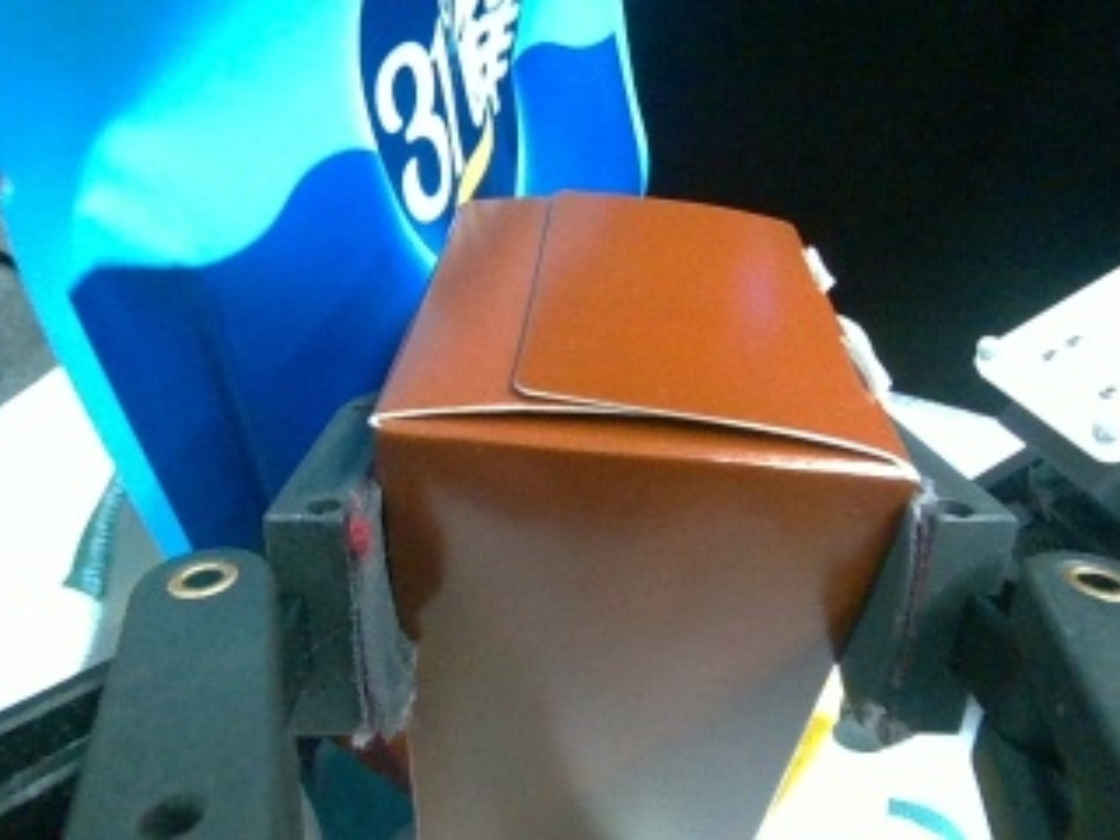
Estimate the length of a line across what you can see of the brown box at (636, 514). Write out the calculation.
Actual size: about 5.3 cm
Endpoints: (387, 517), (902, 511)
Apparent size = sqrt((902 - 387)^2 + (517 - 511)^2) = 515 px
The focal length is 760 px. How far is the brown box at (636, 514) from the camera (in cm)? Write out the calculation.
Depth = focal length * actual size / apparent size = 760 * 5.3 / 515 = 7.8 cm
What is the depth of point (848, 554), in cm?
8.0
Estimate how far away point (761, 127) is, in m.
0.94
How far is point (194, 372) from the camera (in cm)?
9.3
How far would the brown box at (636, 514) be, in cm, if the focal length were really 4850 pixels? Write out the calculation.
Depth = focal length * actual size / apparent size = 4850 * 5.3 / 515 = 49.9 cm
